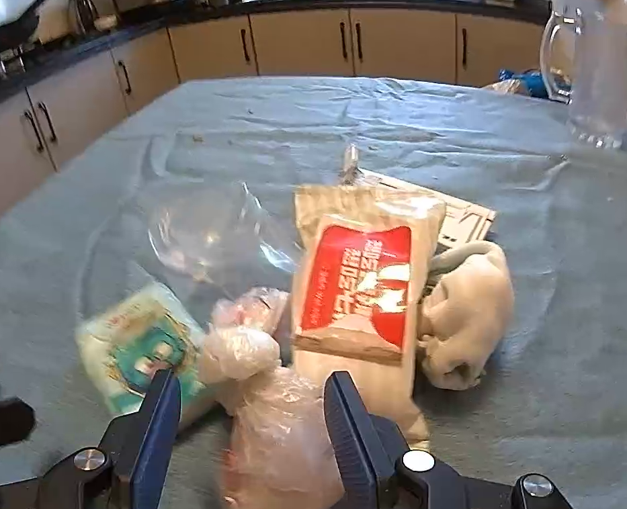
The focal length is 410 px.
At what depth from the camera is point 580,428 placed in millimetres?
148

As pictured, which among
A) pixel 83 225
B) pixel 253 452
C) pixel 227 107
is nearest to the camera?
pixel 253 452

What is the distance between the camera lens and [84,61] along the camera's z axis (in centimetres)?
103.1

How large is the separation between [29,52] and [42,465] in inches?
56.94

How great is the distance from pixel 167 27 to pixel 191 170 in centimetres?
143.1

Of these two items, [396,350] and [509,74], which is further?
[509,74]

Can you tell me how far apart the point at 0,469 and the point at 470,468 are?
0.686 feet

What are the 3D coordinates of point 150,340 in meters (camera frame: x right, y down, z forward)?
(-0.073, 0.039, 0.174)

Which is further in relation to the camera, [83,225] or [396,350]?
[83,225]

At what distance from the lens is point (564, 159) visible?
0.348 metres

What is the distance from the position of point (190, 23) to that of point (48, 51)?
56.1 centimetres

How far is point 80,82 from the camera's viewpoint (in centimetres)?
103.7

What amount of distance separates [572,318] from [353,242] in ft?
0.462

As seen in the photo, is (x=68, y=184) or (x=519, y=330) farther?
(x=68, y=184)

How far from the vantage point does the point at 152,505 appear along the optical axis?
0.220ft

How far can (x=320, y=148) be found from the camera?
0.369 m

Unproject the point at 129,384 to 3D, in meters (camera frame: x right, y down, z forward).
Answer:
(-0.077, 0.056, 0.156)

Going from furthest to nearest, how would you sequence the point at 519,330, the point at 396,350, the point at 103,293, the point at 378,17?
the point at 378,17, the point at 103,293, the point at 519,330, the point at 396,350

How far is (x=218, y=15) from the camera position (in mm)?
1352

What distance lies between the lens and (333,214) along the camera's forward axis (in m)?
0.183

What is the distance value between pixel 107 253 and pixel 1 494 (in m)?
0.226

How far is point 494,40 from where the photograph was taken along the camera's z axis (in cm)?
118.0

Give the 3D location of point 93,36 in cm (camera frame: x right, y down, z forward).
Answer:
(-81.4, -86.7, 126.5)
